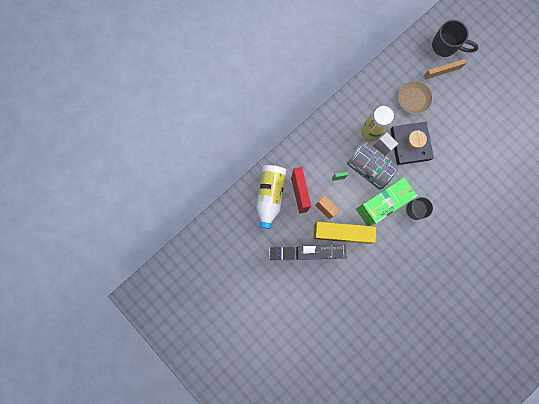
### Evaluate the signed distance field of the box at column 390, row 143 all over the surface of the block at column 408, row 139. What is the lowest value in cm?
about 0.9 centimetres

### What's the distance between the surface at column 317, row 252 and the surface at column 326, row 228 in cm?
about 6.1 centimetres

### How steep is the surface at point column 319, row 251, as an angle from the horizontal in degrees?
about 0°

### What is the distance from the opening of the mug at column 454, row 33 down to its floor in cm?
about 5.6 centimetres

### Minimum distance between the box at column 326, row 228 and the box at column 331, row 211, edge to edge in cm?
about 1.4 centimetres

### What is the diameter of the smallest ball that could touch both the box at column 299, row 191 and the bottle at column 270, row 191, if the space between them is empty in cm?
about 1.5 centimetres

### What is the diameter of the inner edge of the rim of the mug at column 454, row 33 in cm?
about 6.5 centimetres

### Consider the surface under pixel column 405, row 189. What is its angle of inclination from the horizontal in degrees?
about 0°

